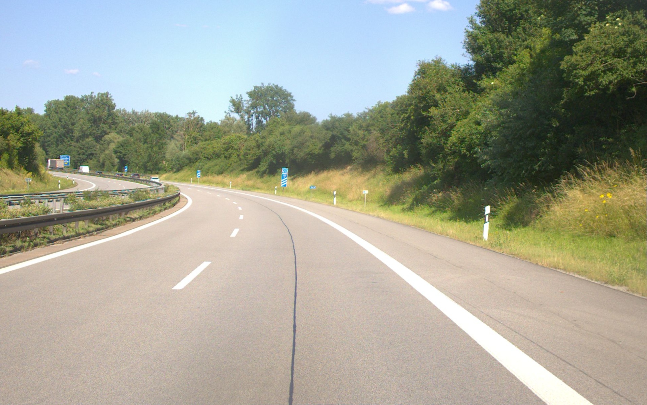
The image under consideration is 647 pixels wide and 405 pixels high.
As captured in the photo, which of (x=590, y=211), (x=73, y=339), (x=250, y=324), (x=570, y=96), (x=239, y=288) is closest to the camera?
(x=73, y=339)

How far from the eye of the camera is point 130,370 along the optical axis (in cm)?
953

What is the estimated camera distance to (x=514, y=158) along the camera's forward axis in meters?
45.9

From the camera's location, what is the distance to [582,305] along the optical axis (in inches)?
574

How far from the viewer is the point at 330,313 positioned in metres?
13.7

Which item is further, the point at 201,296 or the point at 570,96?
the point at 570,96

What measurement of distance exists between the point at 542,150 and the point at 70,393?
37987 millimetres

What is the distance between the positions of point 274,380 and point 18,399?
1956 mm

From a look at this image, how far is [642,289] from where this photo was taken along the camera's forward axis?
16712mm

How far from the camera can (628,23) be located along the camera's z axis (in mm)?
37850

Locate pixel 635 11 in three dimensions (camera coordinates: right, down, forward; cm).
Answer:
(1059, -623, 3890)

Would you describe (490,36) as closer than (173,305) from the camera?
No

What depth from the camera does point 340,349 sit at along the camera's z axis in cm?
1084

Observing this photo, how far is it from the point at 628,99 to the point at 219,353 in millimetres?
33518

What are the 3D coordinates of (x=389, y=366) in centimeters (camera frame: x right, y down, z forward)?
(57, 140, 972)

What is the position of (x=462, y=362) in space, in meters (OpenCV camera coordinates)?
(1.21, 1.39, 9.91)

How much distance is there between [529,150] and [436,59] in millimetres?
27874

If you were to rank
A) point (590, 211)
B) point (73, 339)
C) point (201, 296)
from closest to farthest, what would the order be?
point (73, 339) → point (201, 296) → point (590, 211)

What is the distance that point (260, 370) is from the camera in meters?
9.51

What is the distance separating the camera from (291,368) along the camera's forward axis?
382 inches

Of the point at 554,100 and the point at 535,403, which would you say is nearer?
the point at 535,403

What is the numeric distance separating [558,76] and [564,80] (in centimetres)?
70

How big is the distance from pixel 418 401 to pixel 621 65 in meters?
29.7
